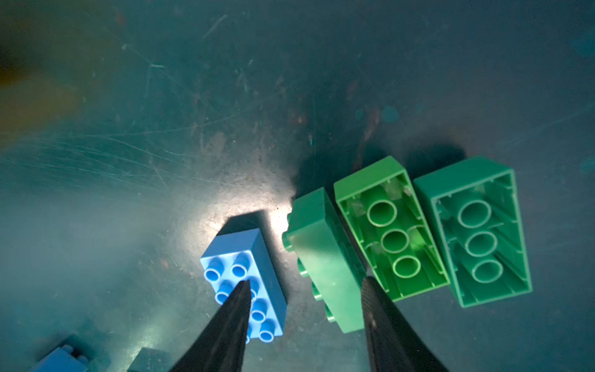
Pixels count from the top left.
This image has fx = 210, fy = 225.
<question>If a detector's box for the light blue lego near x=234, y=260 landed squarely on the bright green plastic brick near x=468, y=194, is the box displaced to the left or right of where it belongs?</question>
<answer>right</answer>
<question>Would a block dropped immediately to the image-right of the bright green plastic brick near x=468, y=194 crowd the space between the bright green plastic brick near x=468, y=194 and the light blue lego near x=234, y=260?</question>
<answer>no</answer>
